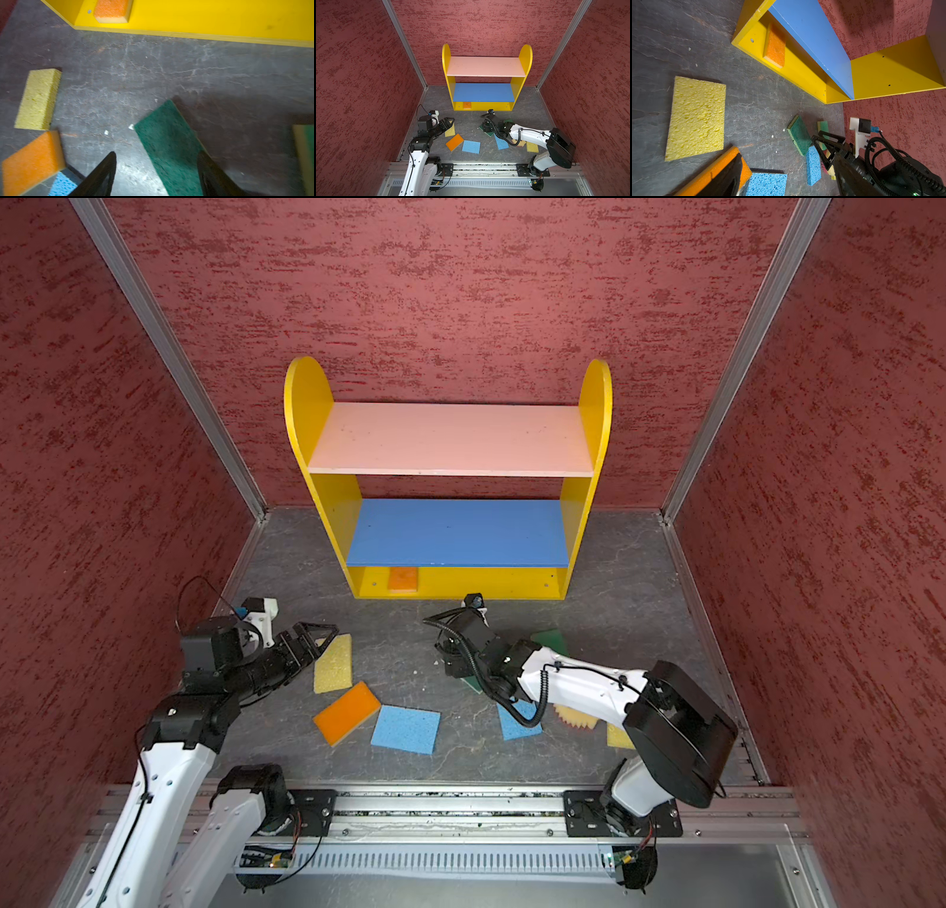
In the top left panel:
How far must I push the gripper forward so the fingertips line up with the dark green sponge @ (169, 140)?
4.8 cm
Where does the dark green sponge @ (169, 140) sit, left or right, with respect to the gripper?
Right
